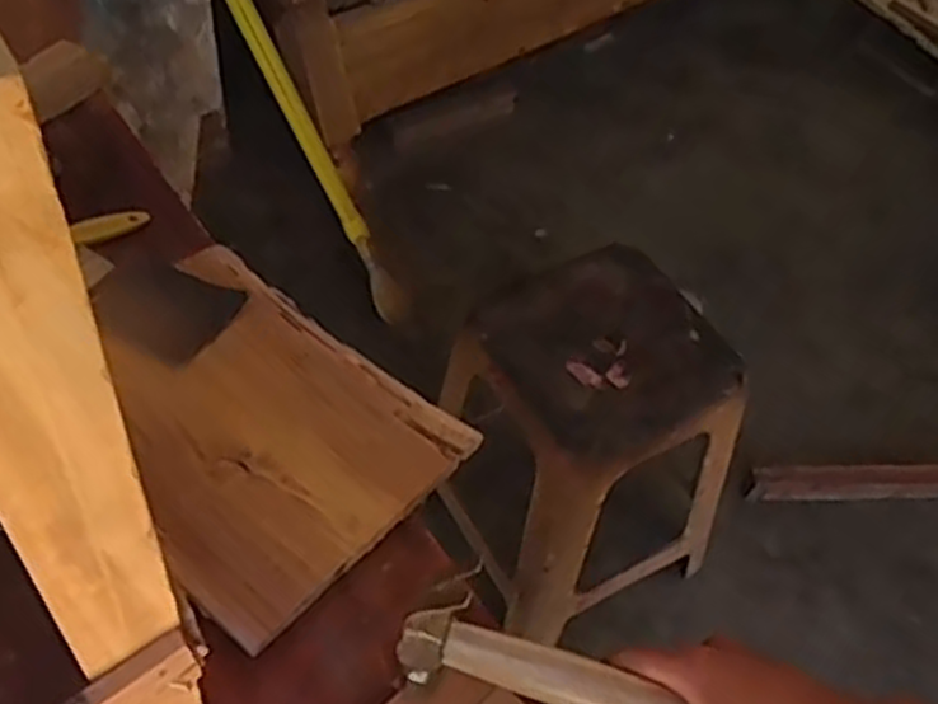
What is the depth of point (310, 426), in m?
0.708
